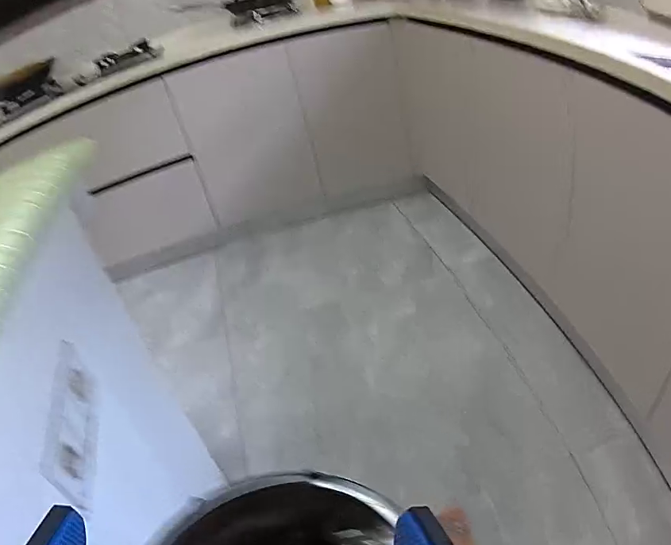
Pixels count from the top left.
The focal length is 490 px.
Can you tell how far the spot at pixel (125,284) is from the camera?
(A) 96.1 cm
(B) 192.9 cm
(B) 192.9 cm
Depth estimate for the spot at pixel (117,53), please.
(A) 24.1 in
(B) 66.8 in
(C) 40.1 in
(B) 66.8 in
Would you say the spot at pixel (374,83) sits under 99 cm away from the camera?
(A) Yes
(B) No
(B) No
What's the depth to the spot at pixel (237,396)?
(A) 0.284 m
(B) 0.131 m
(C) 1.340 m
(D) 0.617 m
(C) 1.340 m
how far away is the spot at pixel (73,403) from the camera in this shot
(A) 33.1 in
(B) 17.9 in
(B) 17.9 in
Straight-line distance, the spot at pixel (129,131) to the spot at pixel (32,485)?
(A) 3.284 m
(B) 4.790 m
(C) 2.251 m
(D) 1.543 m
(D) 1.543 m
